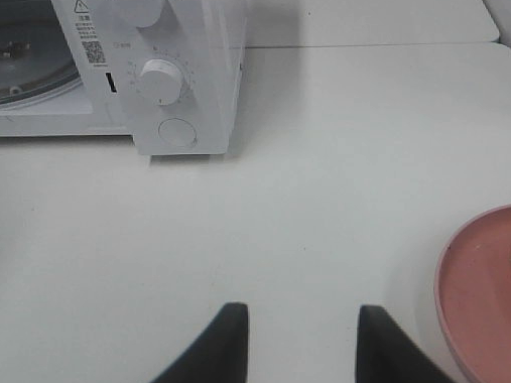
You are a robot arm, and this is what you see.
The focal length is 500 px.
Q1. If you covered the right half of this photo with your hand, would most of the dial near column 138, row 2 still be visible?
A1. yes

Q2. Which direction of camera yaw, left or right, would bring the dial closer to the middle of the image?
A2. left

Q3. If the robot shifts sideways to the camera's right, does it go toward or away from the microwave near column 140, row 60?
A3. away from

